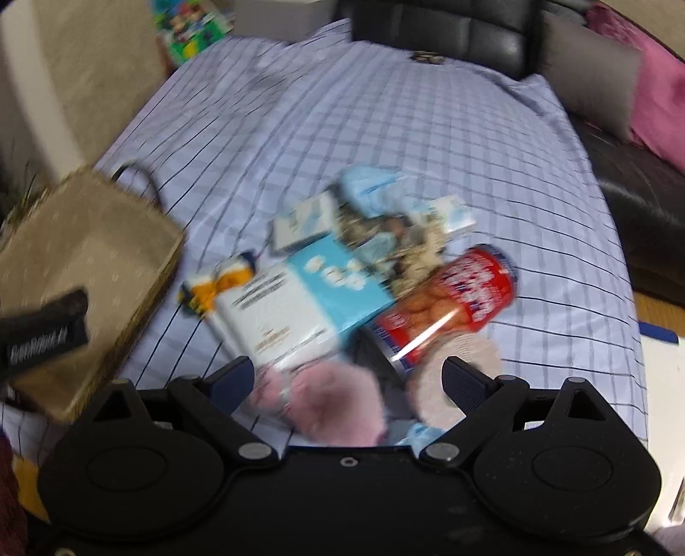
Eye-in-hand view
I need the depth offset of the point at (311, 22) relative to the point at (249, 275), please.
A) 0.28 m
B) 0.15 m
A) 0.28 m
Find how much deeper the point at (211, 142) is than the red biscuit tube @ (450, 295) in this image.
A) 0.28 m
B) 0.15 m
B) 0.15 m
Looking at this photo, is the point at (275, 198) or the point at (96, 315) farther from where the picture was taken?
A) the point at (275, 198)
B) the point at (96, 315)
A) the point at (275, 198)
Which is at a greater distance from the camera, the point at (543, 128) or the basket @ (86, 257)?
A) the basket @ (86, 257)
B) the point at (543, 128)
B) the point at (543, 128)
